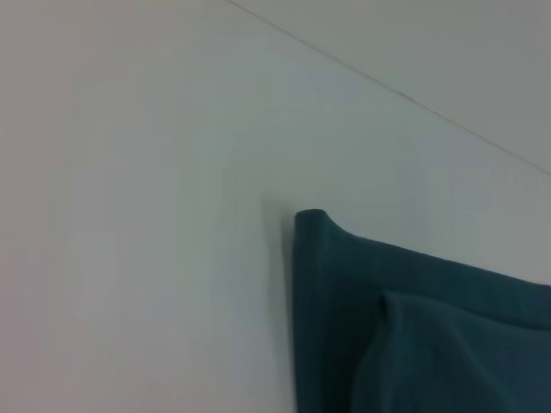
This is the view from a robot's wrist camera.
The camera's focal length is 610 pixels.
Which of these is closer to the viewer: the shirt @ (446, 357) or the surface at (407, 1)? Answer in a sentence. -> Of the two, the shirt @ (446, 357) and the surface at (407, 1), the one nearest the camera is the shirt @ (446, 357).
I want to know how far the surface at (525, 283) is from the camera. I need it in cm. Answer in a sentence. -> The depth of the surface at (525, 283) is 32.1 cm.
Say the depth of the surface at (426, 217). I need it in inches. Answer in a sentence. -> The surface at (426, 217) lies at roughly 12.1 in from the camera.
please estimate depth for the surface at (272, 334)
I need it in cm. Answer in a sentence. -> In this image, the depth of the surface at (272, 334) is roughly 22.5 cm.
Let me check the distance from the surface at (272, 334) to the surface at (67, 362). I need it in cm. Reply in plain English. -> Straight-line distance, the surface at (272, 334) to the surface at (67, 362): 7.5 cm.
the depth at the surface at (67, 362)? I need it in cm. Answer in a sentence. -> In this image, the depth of the surface at (67, 362) is roughly 18.1 cm.
